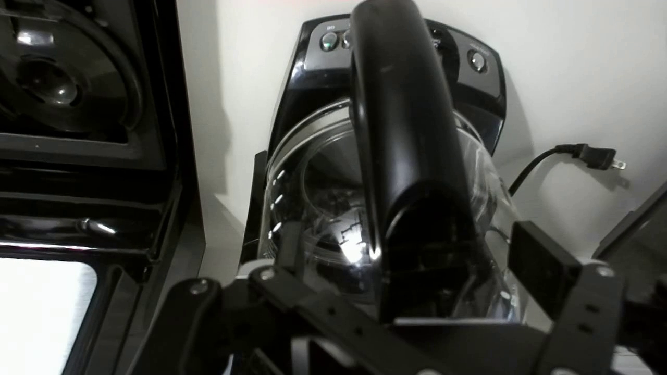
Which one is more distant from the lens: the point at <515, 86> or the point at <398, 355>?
point at <515, 86>
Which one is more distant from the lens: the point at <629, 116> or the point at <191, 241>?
point at <191, 241>
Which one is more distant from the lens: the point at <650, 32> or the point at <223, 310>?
point at <650, 32>
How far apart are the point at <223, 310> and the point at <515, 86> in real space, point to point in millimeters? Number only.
269
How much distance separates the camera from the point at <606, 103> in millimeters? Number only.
296
